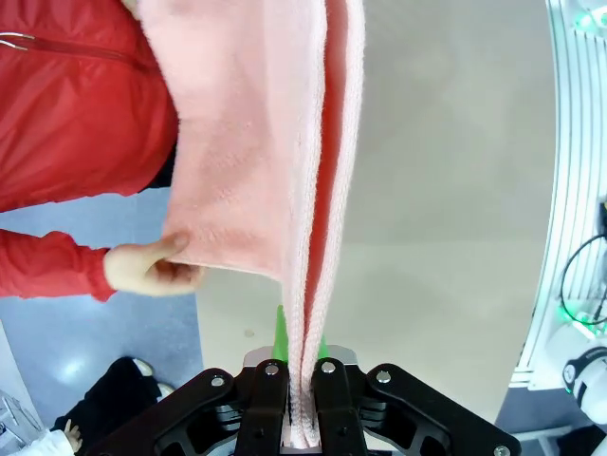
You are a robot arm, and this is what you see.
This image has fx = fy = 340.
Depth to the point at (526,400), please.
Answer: Around 1534 mm.
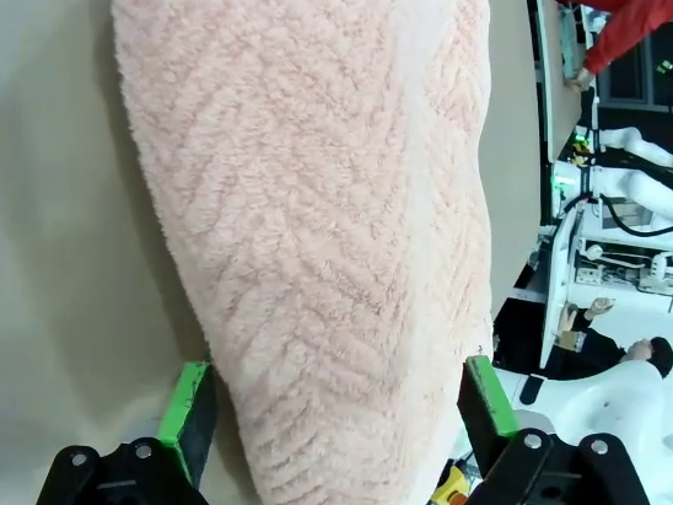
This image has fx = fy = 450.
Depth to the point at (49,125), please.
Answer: Around 108 mm.
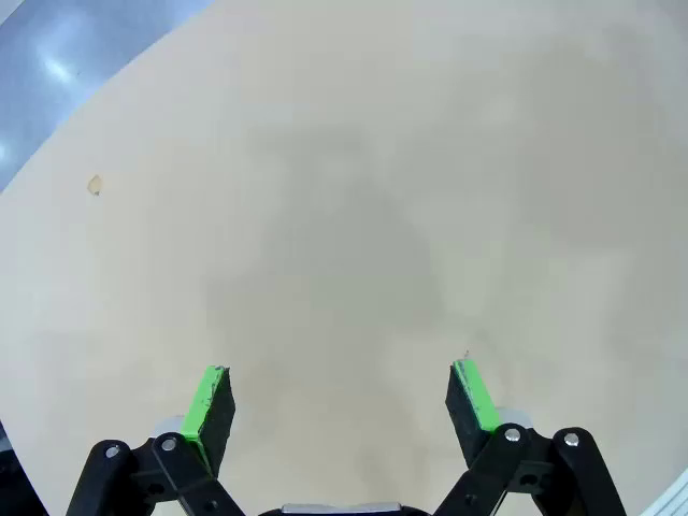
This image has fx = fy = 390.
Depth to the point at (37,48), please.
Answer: Around 1444 mm.
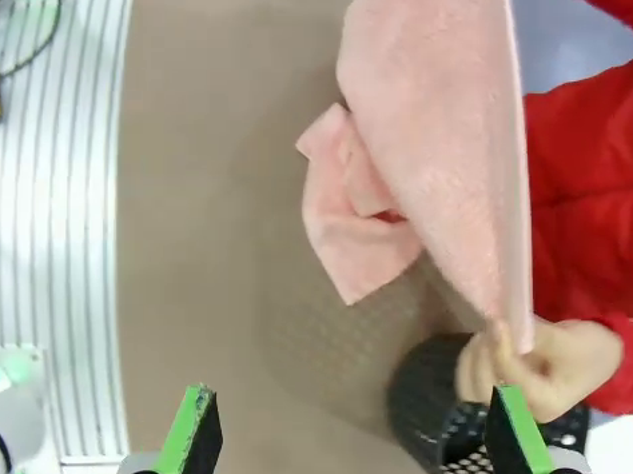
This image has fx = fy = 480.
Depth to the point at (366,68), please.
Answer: Around 527 mm.
